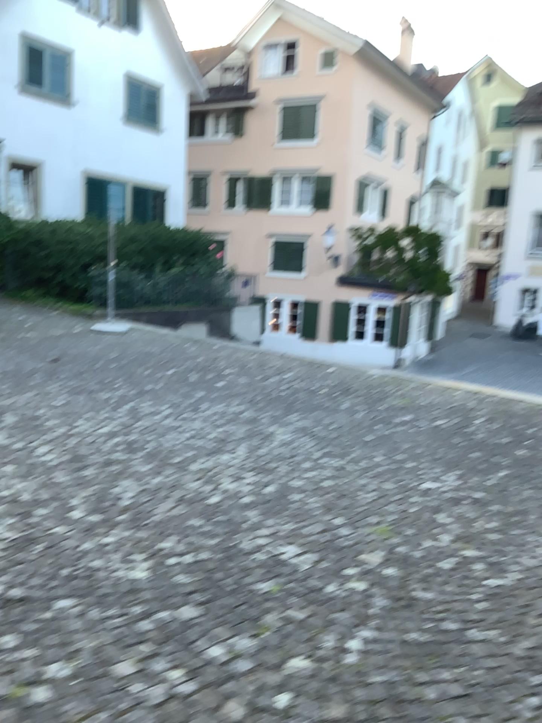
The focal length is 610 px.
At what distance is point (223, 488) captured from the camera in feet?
12.3

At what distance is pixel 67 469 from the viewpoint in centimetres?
380

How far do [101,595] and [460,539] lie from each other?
1970 millimetres

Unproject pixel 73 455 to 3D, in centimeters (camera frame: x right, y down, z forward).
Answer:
(-132, 68, 408)

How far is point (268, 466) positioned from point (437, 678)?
7.63 feet

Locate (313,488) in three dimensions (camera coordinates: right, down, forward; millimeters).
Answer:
(280, 872, 3926)

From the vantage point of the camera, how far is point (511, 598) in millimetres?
2719

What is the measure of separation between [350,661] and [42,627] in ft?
3.55

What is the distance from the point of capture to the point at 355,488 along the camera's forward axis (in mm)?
4016

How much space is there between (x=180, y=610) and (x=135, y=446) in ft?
7.25

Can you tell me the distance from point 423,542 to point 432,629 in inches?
35.1

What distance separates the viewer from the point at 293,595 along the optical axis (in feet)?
8.27

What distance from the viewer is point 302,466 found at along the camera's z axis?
439 centimetres

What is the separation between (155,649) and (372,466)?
9.11 ft

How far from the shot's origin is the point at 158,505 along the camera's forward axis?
3354 millimetres

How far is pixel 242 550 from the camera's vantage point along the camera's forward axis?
2.90m

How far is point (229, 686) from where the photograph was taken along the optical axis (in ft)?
6.29

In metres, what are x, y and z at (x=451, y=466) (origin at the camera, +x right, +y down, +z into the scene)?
(1.45, 0.89, 4.84)
